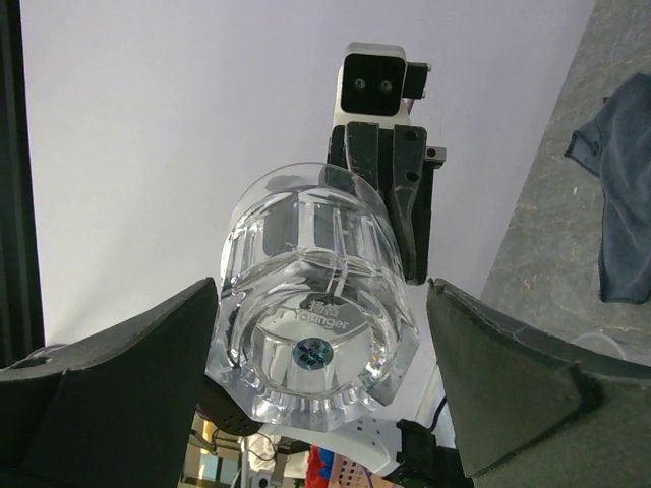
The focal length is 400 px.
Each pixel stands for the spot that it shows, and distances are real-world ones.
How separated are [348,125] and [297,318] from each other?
6.30 inches

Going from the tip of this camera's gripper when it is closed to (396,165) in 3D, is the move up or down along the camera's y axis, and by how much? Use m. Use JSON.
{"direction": "up", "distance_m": 0.064}

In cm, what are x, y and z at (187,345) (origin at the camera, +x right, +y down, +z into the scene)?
(-4.1, 3.0, 11.8)

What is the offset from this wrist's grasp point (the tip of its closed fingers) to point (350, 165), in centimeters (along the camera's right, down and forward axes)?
(1.7, -6.4, 8.6)

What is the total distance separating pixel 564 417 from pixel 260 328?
8.8 cm

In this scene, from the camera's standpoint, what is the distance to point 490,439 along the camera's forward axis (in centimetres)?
9.4

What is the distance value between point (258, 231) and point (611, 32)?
60.5 cm

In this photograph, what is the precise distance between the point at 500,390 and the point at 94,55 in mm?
849

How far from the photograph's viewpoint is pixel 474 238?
778 millimetres

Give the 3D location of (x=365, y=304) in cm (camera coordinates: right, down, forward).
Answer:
(1.3, 1.9, 12.6)

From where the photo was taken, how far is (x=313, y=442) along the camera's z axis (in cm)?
54.5

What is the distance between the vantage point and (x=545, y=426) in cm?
7.1

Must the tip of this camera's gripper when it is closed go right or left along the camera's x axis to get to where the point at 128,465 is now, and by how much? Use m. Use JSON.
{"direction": "left", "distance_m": 0.040}

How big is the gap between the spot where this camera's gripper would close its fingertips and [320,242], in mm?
29

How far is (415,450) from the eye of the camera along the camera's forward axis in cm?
55.2

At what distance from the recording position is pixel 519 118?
69.3 cm

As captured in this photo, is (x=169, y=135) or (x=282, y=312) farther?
(x=169, y=135)

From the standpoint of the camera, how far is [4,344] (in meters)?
2.16

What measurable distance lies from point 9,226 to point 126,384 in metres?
2.54

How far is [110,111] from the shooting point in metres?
0.74

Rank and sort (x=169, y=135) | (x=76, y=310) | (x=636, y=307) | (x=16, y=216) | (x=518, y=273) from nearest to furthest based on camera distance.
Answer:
(x=636, y=307) → (x=518, y=273) → (x=169, y=135) → (x=76, y=310) → (x=16, y=216)

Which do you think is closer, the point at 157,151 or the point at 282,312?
the point at 282,312

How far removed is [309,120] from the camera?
2.365ft

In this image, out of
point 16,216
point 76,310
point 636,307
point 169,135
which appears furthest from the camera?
point 16,216

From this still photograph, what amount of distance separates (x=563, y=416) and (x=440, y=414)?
82.4 cm

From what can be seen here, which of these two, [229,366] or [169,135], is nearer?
[229,366]

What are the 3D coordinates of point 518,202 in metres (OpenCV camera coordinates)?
(0.326, -0.072, 0.668)
